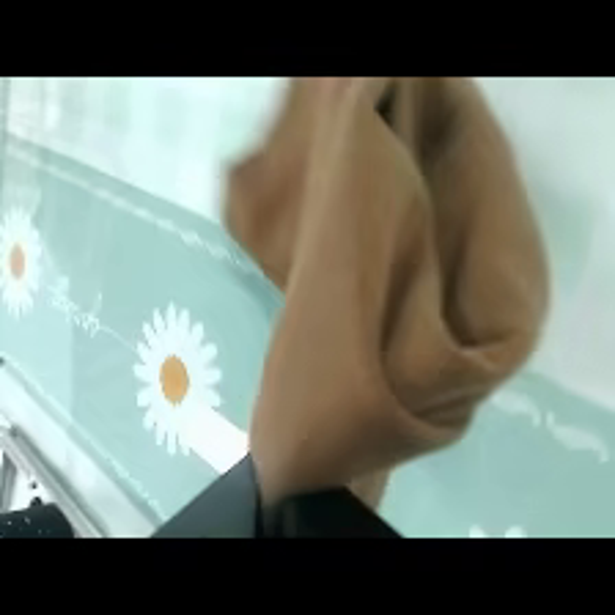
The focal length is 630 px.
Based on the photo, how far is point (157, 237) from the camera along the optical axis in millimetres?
526

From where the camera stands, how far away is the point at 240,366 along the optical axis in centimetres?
46.4

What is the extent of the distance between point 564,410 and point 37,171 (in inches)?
22.68

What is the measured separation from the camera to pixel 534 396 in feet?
1.032

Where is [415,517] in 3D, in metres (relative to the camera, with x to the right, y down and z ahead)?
(0.087, 0.103, 0.368)

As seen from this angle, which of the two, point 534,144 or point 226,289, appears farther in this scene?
point 226,289

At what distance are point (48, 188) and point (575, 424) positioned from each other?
554 mm

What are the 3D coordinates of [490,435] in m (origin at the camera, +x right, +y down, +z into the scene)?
(0.118, 0.049, 0.332)

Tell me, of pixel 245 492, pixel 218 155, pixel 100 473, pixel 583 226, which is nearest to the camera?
pixel 245 492

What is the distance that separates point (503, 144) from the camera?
30.6 cm

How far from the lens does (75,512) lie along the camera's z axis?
656mm

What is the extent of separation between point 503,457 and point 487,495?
0.024 metres

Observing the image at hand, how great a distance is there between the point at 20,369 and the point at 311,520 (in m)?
0.658

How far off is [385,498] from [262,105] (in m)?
0.269

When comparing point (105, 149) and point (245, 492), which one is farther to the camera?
point (105, 149)

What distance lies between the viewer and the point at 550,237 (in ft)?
0.985

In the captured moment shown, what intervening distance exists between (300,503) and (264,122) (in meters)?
0.331

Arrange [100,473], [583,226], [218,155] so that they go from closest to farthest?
[583,226] < [218,155] < [100,473]

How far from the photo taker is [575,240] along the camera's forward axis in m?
0.293

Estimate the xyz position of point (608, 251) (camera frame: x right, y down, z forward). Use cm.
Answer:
(15.3, -4.1, 28.4)

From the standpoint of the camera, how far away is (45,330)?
2.236ft

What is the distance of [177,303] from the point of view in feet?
1.685

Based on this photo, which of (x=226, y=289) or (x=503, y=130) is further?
(x=226, y=289)
